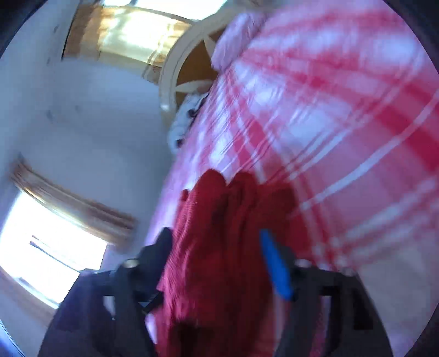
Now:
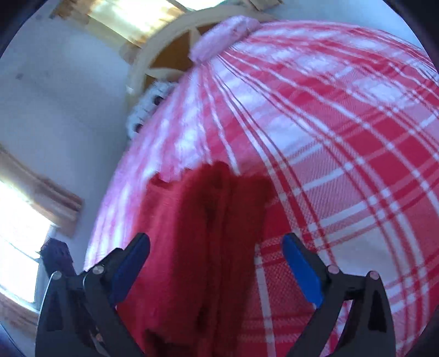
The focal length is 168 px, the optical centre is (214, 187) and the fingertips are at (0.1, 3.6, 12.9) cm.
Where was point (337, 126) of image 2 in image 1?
[357, 106]
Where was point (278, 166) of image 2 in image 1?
[301, 167]
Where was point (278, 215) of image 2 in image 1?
[302, 227]
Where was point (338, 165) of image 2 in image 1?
[365, 157]
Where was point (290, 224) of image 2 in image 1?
[314, 238]
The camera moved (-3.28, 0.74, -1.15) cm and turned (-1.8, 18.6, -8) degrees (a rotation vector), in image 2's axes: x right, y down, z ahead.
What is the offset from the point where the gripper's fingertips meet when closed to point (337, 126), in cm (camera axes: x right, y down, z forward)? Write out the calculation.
Match in image 1: (357, 106)
Lens distortion: too large to triangulate
Estimated depth ~ 12.9 cm
Right of the camera ~ 12.6 cm
Down from the camera ~ -6.2 cm
Offset = (right, down, depth) - fingertips = (12.6, -6.2, 12.9) - (0.1, 3.6, 12.9) = (12.5, -9.8, 0.0) cm
Between the fingers? no
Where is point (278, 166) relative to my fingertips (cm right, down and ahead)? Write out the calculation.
Match in image 1: (301, 167)
Lens distortion: too large to triangulate
Estimated depth ~ 15.9 cm
Right of the camera ~ 6.4 cm
Down from the camera ~ -2.1 cm
Offset = (right, down, depth) - fingertips = (6.4, -2.1, 15.9) - (0.1, 3.6, 12.9) = (6.3, -5.7, 3.0) cm
Between the fingers? no
